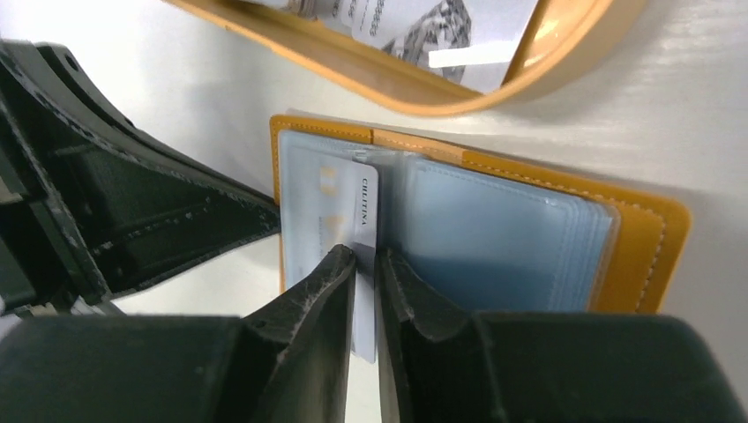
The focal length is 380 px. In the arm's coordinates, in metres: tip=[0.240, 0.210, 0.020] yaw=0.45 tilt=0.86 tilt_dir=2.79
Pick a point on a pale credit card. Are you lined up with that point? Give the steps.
Pale credit card: at (363, 216)
Spot straight below the gripper: (364, 256)
Error right in the image: about 0.000 m
Error up in the image: about 0.017 m
Image right, in the arm's axes = (cos(yaw), sin(yaw)) = (cos(0.45), sin(0.45)) = (0.900, 0.435)
Image up, in the arm's axes = (-sin(yaw), cos(yaw)) = (-0.435, 0.900)
Move = error right * image right + error up * image up = 0.000 * (0.900, 0.435) + 0.017 * (-0.435, 0.900) = (-0.007, 0.015) m
New position = tip + move = (0.240, 0.210) + (-0.007, 0.015) = (0.233, 0.225) m
Distance to move = sqrt((-0.007)^2 + 0.015^2) = 0.017 m
Lined up (within 0.02 m)? 0.017 < 0.02, so yes
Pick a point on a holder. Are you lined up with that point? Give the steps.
Holder: at (538, 229)
Spot straight below the gripper: (364, 256)
Error right in the image: about 0.062 m
Error up in the image: about 0.025 m
Image right, in the arm's axes = (cos(yaw), sin(yaw)) = (cos(0.45), sin(0.45)) = (0.900, 0.435)
Image up, in the arm's axes = (-sin(yaw), cos(yaw)) = (-0.435, 0.900)
Move = error right * image right + error up * image up = 0.062 * (0.900, 0.435) + 0.025 * (-0.435, 0.900) = (0.045, 0.049) m
New position = tip + move = (0.240, 0.210) + (0.045, 0.049) = (0.285, 0.259) m
Distance to move = sqrt(0.045^2 + 0.049^2) = 0.067 m
Lined up (within 0.02 m)? 0.067 >= 0.02, so no
